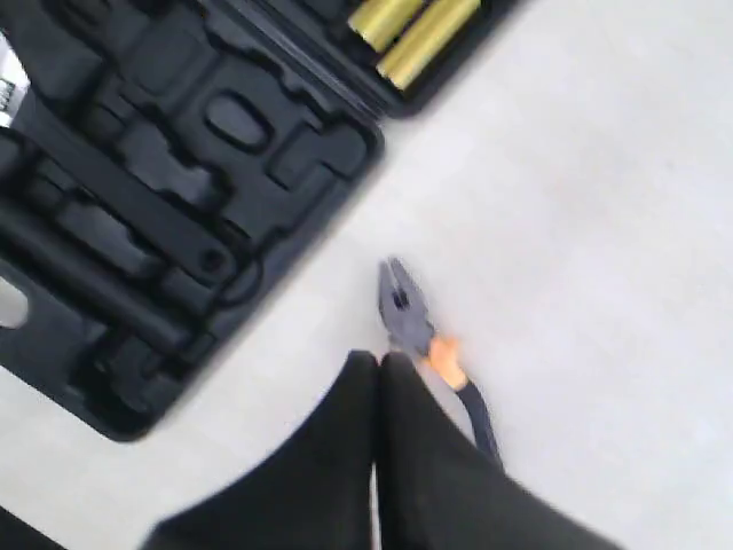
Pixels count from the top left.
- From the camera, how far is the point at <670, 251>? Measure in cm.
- About 33.2 centimetres.
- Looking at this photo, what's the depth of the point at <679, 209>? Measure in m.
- Maybe 0.330 metres.
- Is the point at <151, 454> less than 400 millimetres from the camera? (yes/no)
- Yes.
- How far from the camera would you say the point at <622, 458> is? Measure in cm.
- Around 34.6 centimetres.
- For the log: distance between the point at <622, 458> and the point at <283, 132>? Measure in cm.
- Estimated: 27.9 centimetres.
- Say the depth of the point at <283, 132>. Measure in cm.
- I'd say 30.6 centimetres.
